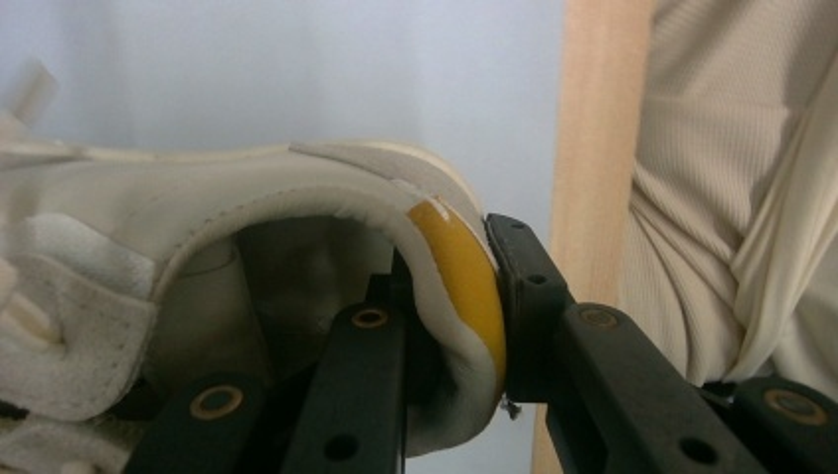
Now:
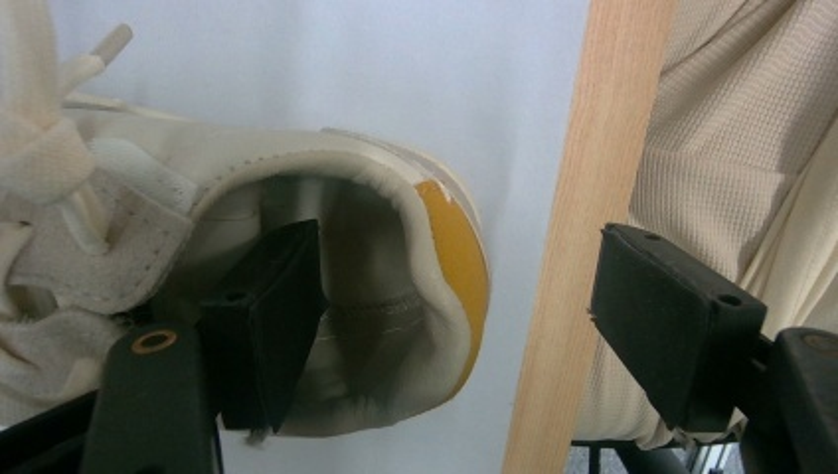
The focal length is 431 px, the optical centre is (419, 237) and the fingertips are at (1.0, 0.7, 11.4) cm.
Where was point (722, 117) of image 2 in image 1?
[723, 57]
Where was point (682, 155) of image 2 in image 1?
[686, 100]
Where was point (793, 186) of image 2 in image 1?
[801, 121]
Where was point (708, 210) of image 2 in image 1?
[715, 152]
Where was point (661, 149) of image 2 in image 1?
[665, 96]
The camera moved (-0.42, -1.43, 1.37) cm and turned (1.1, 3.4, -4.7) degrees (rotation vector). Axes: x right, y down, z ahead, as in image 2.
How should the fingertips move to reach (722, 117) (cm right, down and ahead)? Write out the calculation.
In image 1: (723, 57)
Lens distortion: small
Corrected for the turn = (723, 57) rotated by (-1.1, -3.4, 4.7) degrees = (697, 97)
Disparity in x = 697 − 722 = -25 px
Pixels from centre = 697 − 419 = 278 px
Depth = (focal length × move right − pixels from centre × move ahead) ÷ disparity = (431 × (-0.42) − 278 × 1.37) ÷ (-25) = (-181.02 − 380.86) ÷ (-25) = -561.88 ÷ (-25) = 22.5 cm
Right of the camera ≈ 16.0 cm
Down from the camera ≈ -6.4 cm
From the fingertips = (right, down, depth) − fingertips = (16.0, -6.4, 22.5) − (1.0, 0.7, 11.4) = (15.0, -7.1, 11.1) cm
Between the fingers? no
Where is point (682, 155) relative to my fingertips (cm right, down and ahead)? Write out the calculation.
In image 1: (686, 100)
Lens distortion: small
Corrected for the turn = (686, 100) rotated by (-1.1, -3.4, 4.7) degrees = (660, 134)
Disparity in x = 660 − 682 = -22 px
Pixels from centre = 660 − 419 = 241 px
Depth = (focal length × move right − pixels from centre × move ahead) ÷ disparity = (431 × (-0.42) − 241 × 1.37) ÷ (-22) = (-181.02 − 330.17) ÷ (-22) = -511.19 ÷ (-22) = 23.2 cm
Right of the camera ≈ 14.3 cm
Down from the camera ≈ -4.5 cm
From the fingertips = (right, down, depth) − fingertips = (14.3, -4.5, 23.2) − (1.0, 0.7, 11.4) = (13.3, -5.2, 11.8) cm
Between the fingers? no
